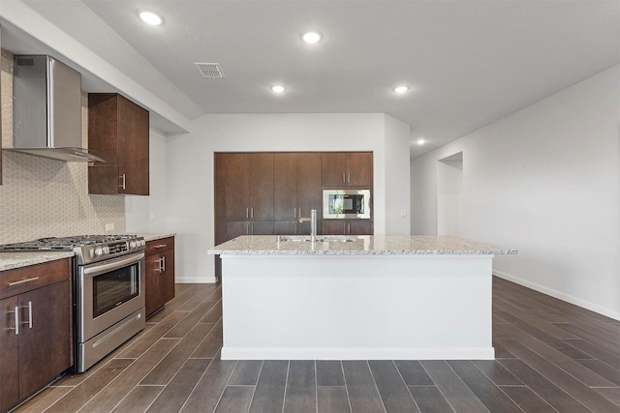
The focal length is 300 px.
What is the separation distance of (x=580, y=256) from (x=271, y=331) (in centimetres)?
375

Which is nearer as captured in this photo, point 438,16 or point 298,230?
point 438,16

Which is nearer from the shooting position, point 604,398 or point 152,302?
point 604,398

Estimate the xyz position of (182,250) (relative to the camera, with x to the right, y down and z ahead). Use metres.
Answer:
(-2.02, 0.71, 4.84)

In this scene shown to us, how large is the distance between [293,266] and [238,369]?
86 cm

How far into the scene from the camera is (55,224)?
9.00ft

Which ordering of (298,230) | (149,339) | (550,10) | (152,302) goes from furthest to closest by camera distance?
(298,230), (152,302), (149,339), (550,10)

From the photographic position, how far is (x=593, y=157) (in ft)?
11.5

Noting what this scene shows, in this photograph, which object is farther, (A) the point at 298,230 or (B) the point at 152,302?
(A) the point at 298,230

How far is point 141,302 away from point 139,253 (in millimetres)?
488

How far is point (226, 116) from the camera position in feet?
15.9

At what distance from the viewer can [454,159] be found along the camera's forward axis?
23.6ft

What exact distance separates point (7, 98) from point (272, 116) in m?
3.08

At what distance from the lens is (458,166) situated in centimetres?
763

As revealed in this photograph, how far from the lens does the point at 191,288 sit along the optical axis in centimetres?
453

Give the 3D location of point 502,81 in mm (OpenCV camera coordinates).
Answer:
(2254, -1465, 3572)

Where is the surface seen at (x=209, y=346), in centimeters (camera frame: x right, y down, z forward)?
(-88, 123, 268)

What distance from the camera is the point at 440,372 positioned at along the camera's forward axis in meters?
2.24

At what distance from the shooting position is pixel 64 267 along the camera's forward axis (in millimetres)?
2127

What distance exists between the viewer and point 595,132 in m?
3.48

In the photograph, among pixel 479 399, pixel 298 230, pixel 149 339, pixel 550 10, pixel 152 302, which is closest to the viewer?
pixel 479 399

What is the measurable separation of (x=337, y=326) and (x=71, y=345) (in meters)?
1.95

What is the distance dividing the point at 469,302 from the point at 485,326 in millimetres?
232
